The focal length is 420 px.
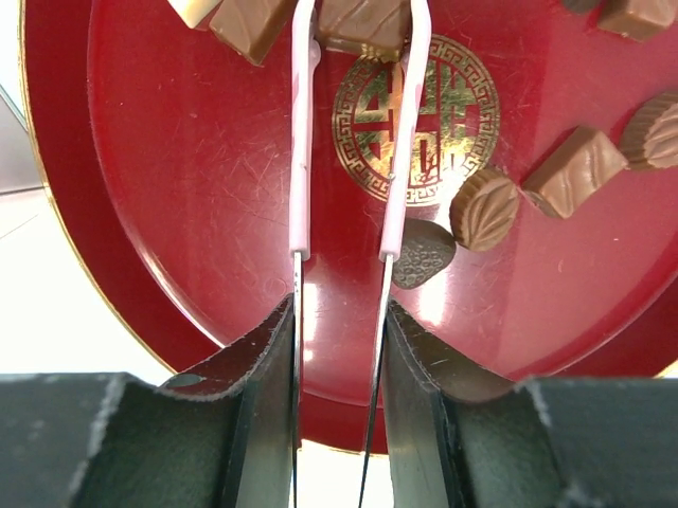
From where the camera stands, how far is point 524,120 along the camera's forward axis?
0.564ft

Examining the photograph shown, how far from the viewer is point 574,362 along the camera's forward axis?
0.657 feet

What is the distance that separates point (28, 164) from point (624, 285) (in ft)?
0.881

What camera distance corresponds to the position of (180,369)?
0.602ft

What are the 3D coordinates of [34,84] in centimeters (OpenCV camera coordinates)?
(-11.6, -6.5, 15.4)

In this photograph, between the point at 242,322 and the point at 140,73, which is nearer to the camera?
the point at 140,73

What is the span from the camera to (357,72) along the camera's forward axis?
16.9 centimetres

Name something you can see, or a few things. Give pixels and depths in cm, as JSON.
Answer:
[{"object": "chocolate", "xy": [484, 209], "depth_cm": 16.6}]

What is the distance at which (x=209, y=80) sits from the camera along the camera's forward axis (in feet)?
0.566

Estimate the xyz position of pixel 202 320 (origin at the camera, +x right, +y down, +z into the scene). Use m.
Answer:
(-0.068, 0.031, 0.201)

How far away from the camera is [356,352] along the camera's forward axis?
0.205 metres

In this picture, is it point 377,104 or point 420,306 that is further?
point 420,306

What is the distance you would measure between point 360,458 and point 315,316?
87mm

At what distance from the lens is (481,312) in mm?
196

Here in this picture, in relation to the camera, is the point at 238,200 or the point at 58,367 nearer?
the point at 238,200

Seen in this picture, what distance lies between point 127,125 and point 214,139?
3.8 centimetres

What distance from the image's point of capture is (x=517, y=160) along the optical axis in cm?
17.6

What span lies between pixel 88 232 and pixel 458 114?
163 millimetres
